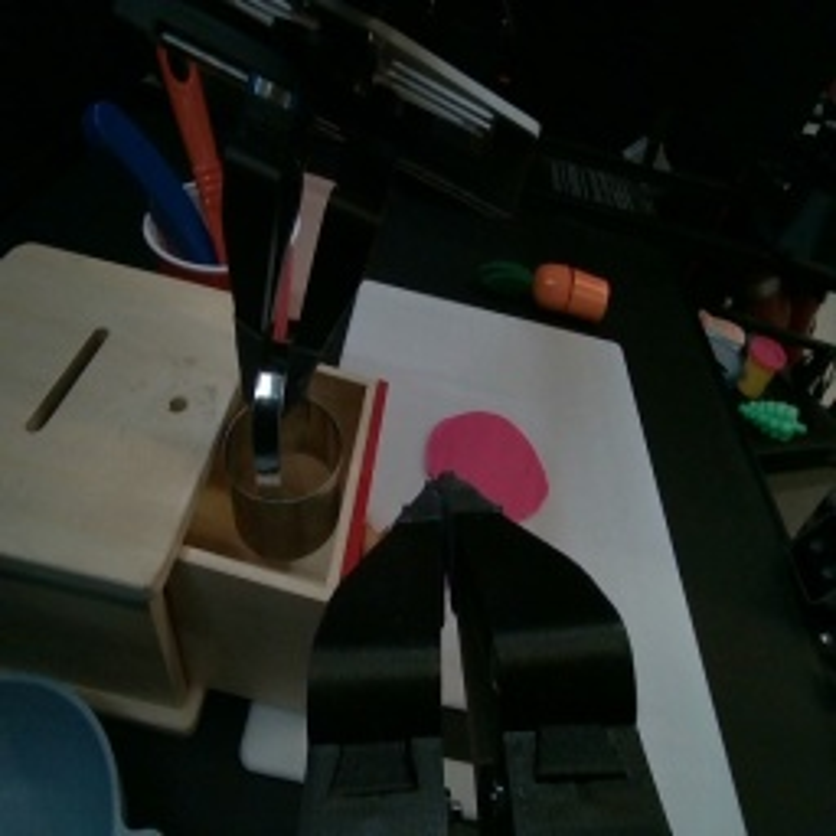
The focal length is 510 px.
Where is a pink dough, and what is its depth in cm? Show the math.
Location: (484, 458)
Opposite edges: (435, 430), (546, 487)
Apparent span = √((546 − 435)² + (487 − 430)²) = 125 px
Actual span ≈ 7.9 cm
Distance from the camera = focal length × actual span / apparent span = 510 × 7.9 / 125 = 32.2 cm
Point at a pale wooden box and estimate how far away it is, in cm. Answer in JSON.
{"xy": [99, 419], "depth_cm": 20.6}
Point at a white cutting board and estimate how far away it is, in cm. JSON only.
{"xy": [671, 641], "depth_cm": 29.3}
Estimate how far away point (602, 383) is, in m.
0.42
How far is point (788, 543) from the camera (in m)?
0.35
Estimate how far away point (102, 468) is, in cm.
19.4
